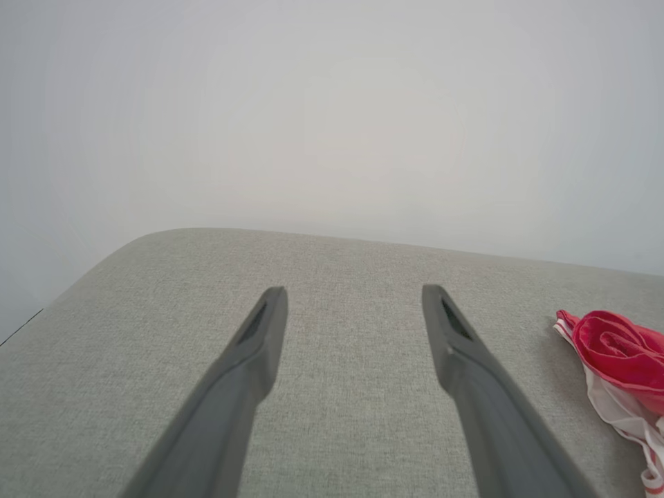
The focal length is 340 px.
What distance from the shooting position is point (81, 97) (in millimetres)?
514

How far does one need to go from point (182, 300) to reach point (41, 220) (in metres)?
0.500

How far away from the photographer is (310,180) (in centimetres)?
58.0

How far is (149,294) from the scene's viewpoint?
1.054 feet

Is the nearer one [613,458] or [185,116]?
[613,458]

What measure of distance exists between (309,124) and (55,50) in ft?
1.201

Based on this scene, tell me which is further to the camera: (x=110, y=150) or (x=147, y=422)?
(x=110, y=150)

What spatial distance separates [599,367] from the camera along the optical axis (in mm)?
242

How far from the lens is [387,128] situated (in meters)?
0.531

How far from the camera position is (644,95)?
482mm

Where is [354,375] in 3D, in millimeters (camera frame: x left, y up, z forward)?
(-16, -91, 245)

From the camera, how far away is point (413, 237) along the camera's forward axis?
626mm

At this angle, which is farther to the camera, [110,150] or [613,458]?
[110,150]

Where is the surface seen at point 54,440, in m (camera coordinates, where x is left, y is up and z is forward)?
(0.165, -0.114, 0.208)

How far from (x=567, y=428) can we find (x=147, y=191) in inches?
25.49

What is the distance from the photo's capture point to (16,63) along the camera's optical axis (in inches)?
19.06

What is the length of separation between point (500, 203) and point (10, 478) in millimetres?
658

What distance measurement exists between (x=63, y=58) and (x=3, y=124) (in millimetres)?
158

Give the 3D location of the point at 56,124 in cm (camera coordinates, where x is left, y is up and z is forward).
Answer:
(42.5, 19.3, 53.3)

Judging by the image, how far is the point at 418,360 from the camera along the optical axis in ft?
0.838

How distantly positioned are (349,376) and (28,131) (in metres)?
0.631
